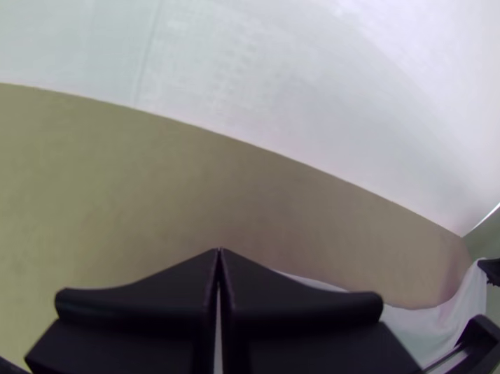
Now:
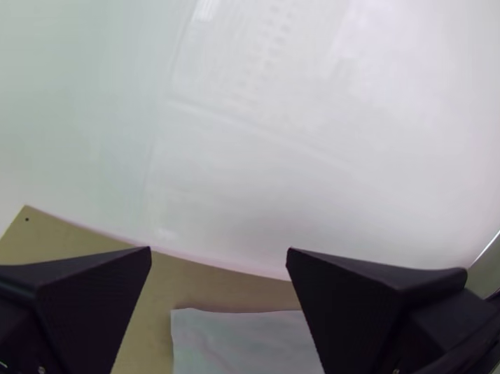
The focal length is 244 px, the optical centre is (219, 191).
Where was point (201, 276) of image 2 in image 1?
[224, 148]
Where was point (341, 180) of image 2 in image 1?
[400, 43]
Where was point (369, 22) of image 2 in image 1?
out of view
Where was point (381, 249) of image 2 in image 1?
[426, 157]
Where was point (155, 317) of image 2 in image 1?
[153, 199]
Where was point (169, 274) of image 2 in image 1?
[177, 141]
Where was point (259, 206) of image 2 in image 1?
[307, 52]
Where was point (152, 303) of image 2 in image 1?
[149, 177]
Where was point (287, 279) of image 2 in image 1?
[331, 173]
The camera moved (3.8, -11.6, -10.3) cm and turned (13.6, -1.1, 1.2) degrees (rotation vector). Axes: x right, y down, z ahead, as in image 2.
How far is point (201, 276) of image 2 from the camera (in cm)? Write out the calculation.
In image 1: (224, 148)
Lens distortion: too large to triangulate
Depth ≈ 35.6 cm
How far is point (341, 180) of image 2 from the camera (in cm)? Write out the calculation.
In image 1: (400, 43)
Lens distortion: too large to triangulate
Depth ≈ 31.7 cm
